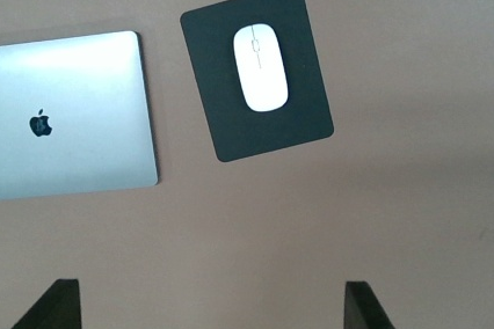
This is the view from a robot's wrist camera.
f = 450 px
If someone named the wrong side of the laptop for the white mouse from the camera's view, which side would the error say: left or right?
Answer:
left
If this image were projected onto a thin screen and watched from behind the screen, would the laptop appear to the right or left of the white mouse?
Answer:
right
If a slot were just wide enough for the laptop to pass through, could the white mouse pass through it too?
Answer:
yes
